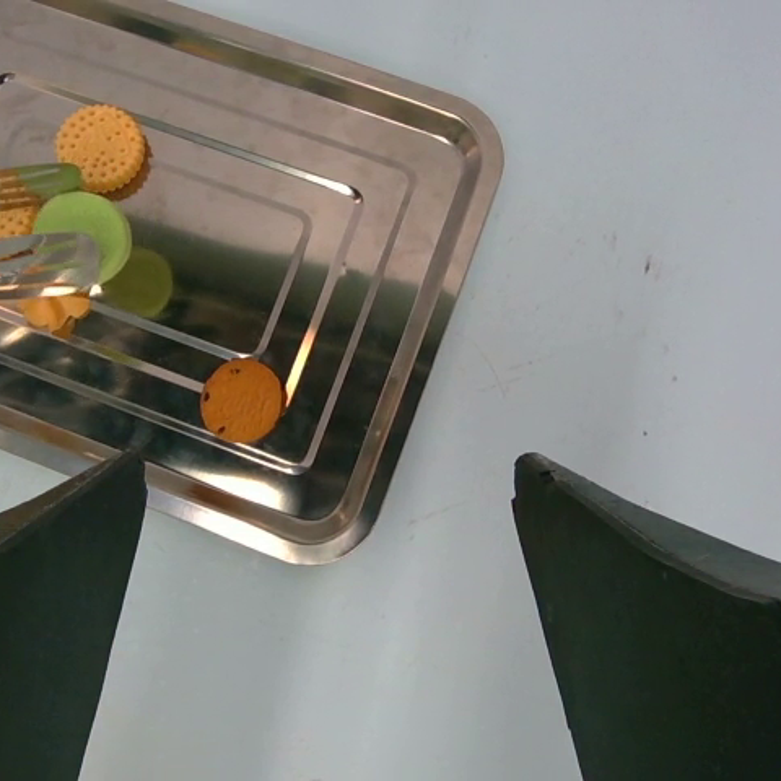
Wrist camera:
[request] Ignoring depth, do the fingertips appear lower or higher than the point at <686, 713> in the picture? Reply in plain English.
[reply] The fingertips are higher in the picture.
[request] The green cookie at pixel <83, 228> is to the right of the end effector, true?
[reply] Nope
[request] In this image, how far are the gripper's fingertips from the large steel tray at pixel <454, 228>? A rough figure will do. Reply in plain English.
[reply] 23cm, roughly.
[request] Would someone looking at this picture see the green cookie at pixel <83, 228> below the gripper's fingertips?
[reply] Nope.
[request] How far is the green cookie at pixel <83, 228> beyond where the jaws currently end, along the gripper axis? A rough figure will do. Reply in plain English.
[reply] Roughly 18cm.
